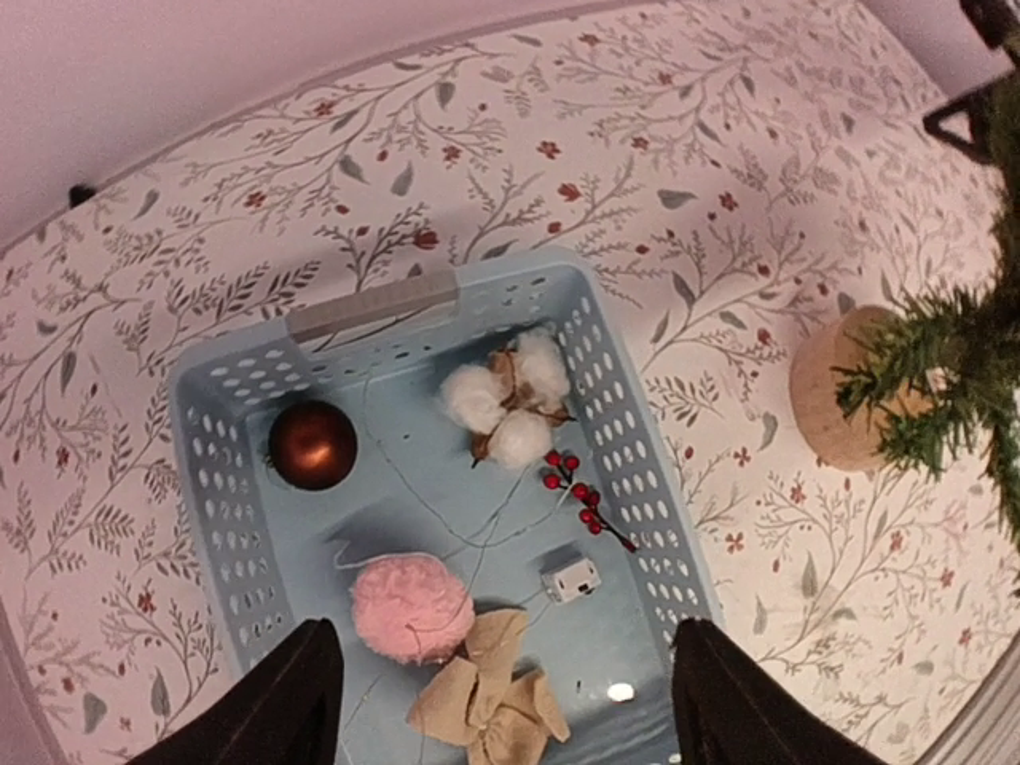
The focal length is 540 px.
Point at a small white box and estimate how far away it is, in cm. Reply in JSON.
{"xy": [576, 580], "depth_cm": 27.5}
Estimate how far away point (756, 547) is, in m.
0.307
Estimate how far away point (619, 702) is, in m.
0.271
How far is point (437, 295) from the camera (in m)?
0.245
